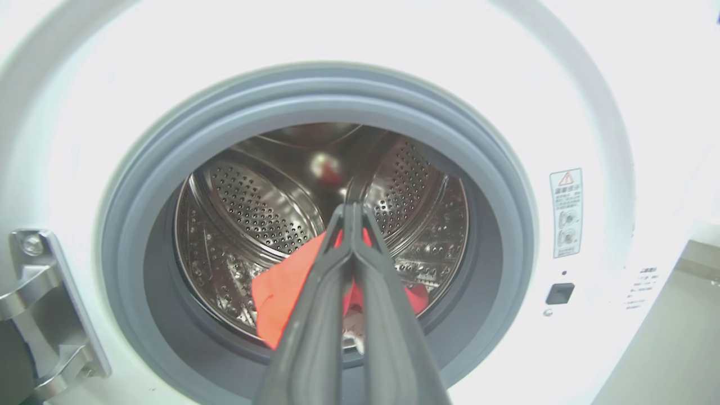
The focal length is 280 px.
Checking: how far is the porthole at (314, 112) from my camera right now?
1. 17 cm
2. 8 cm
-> 1.
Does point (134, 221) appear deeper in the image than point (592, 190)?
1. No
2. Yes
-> 1.
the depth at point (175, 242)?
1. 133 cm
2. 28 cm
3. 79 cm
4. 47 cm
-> 2.
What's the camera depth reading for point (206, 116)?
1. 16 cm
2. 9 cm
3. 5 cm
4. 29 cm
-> 1.
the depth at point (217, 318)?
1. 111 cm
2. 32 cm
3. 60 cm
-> 2.
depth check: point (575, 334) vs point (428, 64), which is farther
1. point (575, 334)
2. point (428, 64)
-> 1.
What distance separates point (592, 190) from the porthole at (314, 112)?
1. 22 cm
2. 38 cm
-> 1.
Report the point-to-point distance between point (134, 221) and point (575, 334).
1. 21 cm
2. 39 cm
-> 2.
